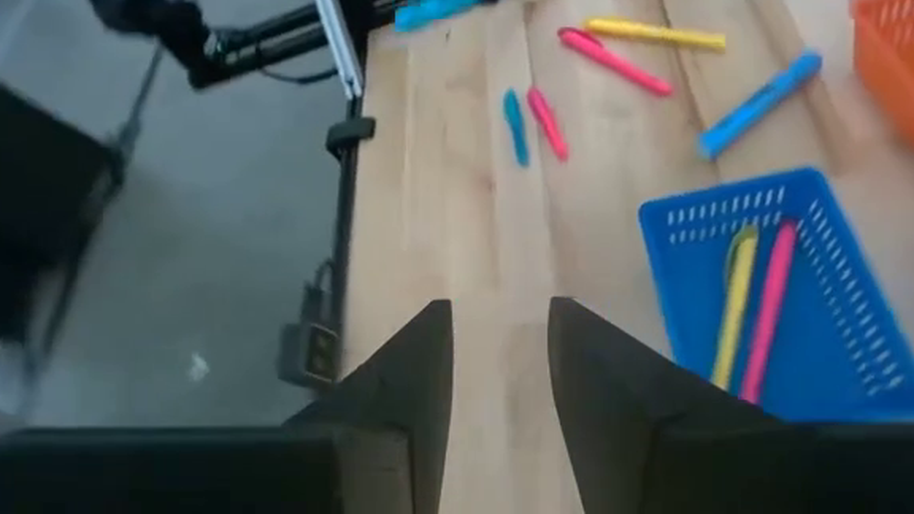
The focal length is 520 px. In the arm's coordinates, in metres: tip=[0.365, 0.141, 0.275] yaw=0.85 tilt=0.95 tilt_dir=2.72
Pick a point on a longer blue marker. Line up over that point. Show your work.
Longer blue marker: pixel (762, 102)
Where the gripper would land: (633, 463)
Error right in the picture: about 0.142 m
Error up in the picture: about 0.251 m
Picture right, in the arm's axes = (cos(yaw), sin(yaw)) = (cos(0.85), sin(0.85)) = (0.660, 0.751)
Picture up, in the arm's axes = (-sin(yaw), cos(yaw)) = (-0.751, 0.660)
Move = error right * picture right + error up * picture up = 0.142 * (0.660, 0.751) + 0.251 * (-0.751, 0.660) = (-0.095, 0.272) m
New position = tip + move = (0.365, 0.141) + (-0.095, 0.272) = (0.270, 0.413) m
Distance to move = sqrt((-0.095)^2 + 0.272^2) = 0.288 m
Lined up before moving (within 0.02 m)? 0.288 >= 0.02, so no
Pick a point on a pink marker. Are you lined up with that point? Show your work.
Pink marker: pixel (775, 308)
Where the gripper would land: (633, 463)
Error right in the picture: about 0.106 m
Error up in the picture: about 0.087 m
Picture right, in the arm's axes = (cos(yaw), sin(yaw)) = (cos(0.85), sin(0.85)) = (0.660, 0.751)
Picture up, in the arm's axes = (-sin(yaw), cos(yaw)) = (-0.751, 0.660)
Move = error right * picture right + error up * picture up = 0.106 * (0.660, 0.751) + 0.087 * (-0.751, 0.660) = (0.005, 0.137) m
New position = tip + move = (0.365, 0.141) + (0.005, 0.137) = (0.370, 0.278) m
Distance to move = sqrt(0.005^2 + 0.137^2) = 0.137 m
Lined up (within 0.02 m)? 0.137 >= 0.02, so no
